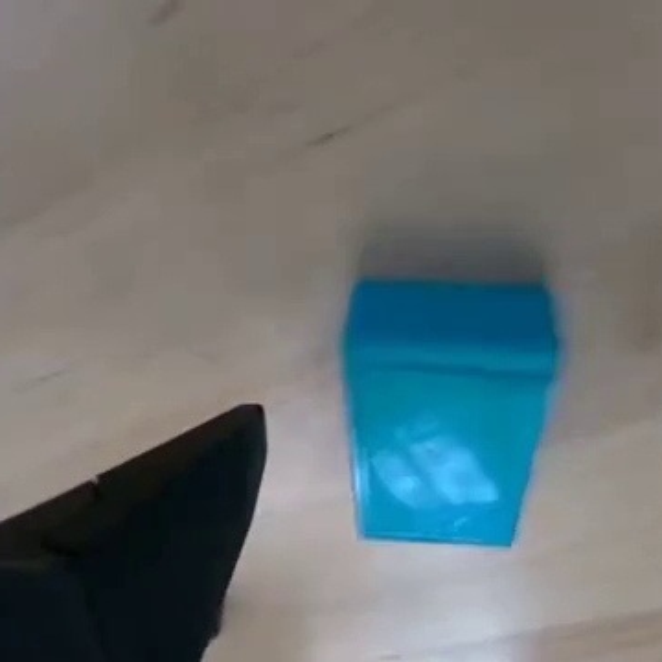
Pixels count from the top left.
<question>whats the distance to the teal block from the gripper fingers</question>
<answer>About 1.8 centimeters.</answer>
